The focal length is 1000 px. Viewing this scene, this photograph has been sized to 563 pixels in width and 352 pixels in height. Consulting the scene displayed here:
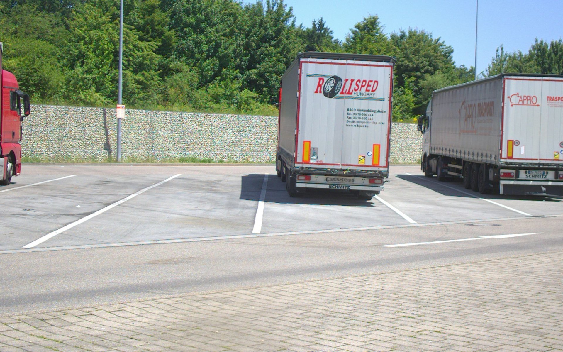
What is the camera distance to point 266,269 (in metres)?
12.9

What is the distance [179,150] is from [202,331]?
43496mm

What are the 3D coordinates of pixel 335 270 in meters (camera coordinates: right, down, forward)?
(0.71, 1.24, 12.77)

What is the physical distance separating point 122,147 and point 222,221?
92.7 ft

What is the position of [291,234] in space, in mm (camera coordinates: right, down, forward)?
(224, 1167, 18935)

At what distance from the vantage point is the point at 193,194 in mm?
28587

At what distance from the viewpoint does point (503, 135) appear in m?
32.8

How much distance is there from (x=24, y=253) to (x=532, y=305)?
27.1ft

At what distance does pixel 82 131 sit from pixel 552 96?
23.5 metres

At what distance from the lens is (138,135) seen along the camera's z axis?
4936 centimetres

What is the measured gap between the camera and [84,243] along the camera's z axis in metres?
16.5

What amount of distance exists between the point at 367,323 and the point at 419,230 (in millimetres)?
12314

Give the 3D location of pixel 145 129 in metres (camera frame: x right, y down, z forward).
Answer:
(-6.63, -2.12, 49.68)

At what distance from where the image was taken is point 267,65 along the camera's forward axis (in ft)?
195

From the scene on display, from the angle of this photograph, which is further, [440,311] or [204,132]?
[204,132]

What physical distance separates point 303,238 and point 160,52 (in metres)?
36.6

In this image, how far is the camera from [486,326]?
8.40m

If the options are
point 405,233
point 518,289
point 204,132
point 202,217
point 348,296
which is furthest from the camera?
point 204,132

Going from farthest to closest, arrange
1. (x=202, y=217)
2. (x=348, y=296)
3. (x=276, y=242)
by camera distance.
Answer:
(x=202, y=217) → (x=276, y=242) → (x=348, y=296)

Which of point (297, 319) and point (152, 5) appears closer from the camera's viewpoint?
point (297, 319)

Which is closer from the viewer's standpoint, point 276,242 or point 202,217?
point 276,242

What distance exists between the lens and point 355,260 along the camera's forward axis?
1405 centimetres

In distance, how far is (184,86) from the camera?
5457 cm
